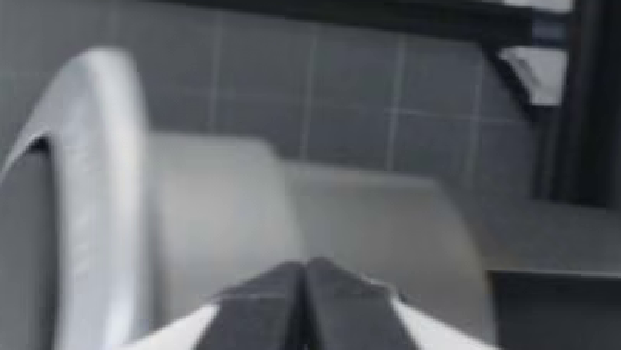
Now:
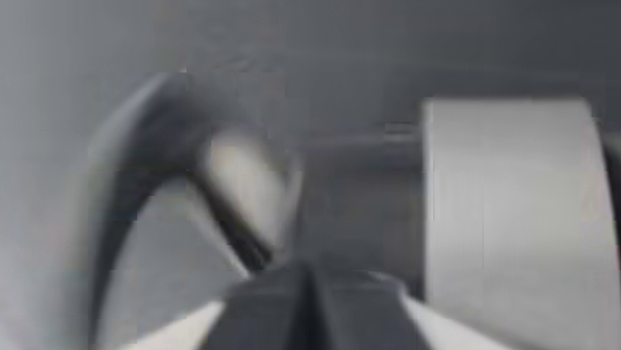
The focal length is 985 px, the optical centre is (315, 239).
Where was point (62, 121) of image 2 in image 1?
out of view
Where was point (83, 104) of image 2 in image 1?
out of view
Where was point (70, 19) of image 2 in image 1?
out of view
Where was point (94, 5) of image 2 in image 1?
out of view
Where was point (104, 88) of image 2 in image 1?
out of view
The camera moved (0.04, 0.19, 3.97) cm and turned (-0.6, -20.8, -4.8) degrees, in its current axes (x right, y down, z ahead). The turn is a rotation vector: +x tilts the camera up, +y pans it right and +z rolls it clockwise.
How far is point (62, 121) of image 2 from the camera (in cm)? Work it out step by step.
In image 1: out of view, so can't triangulate
Depth: about 40.5 cm
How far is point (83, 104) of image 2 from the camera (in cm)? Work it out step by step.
In image 1: out of view, so can't triangulate
Depth: about 40.3 cm
